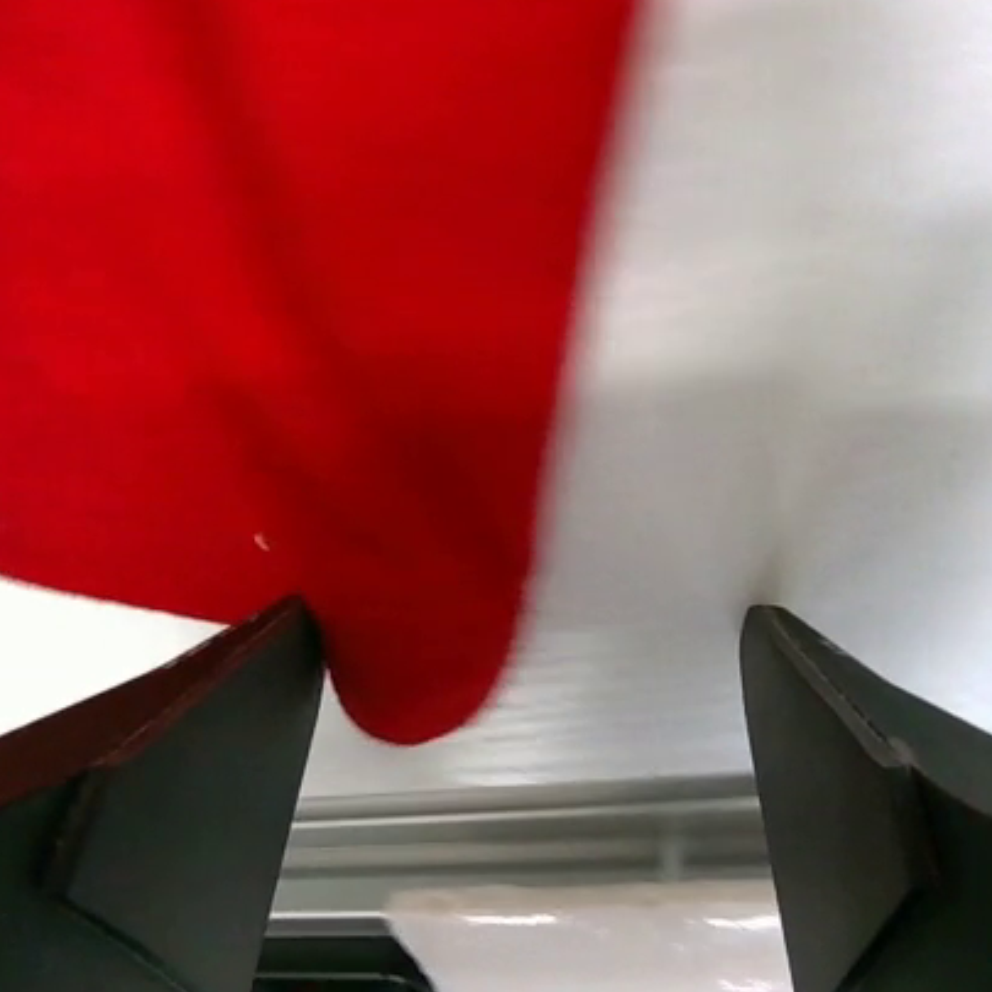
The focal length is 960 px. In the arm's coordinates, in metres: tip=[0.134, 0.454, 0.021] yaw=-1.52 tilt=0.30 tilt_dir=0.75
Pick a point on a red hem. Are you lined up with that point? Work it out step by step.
Red hem: at (405, 660)
Going straight down, the gripper lands at: (543, 611)
Gap right in the picture ≈ -0.023 m
Gap up in the picture ≈ -0.013 m
Picture right, in the arm's axes = (cos(yaw), sin(yaw)) = (cos(-1.52), sin(-1.52)) = (0.051, -0.999)
Picture up, in the arm's axes = (-sin(yaw), cos(yaw)) = (0.999, 0.051)
Move = gap right × picture right + gap up × picture up = -0.023 × (0.051, -0.999) + (-0.013) × (0.999, 0.051) = (-0.014, 0.022) m
Goal = tip + move = (0.134, 0.454) + (-0.014, 0.022) = (0.120, 0.476) m
Length of the move = √((-0.014)² + 0.022²) = 0.026 m
Lined up (within 0.02 m)? 0.026 ≥ 0.02, so no
